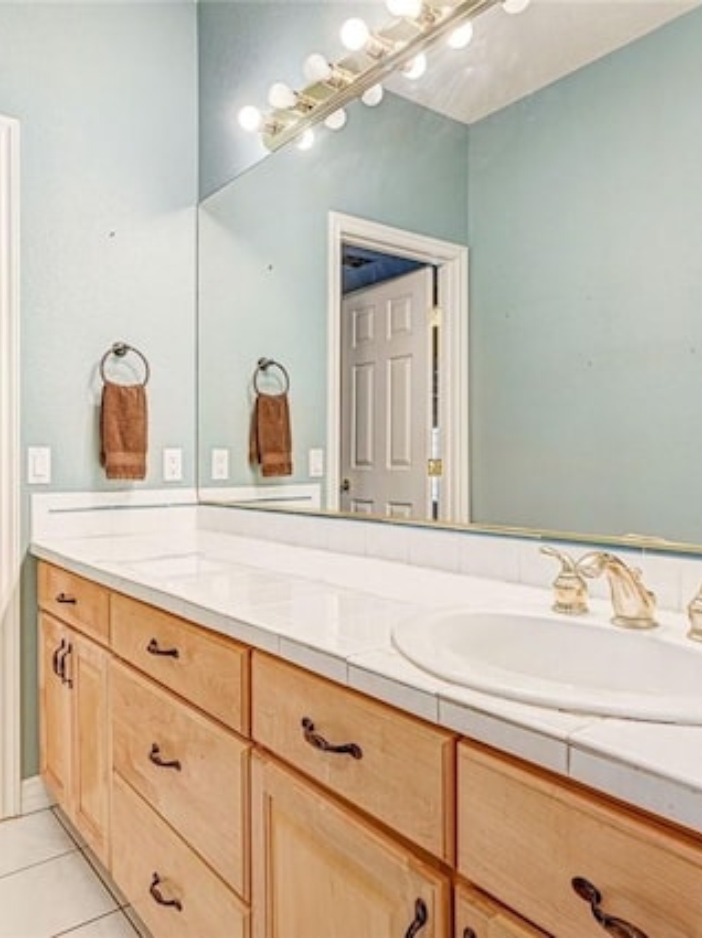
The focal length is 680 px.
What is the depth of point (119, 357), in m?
2.23
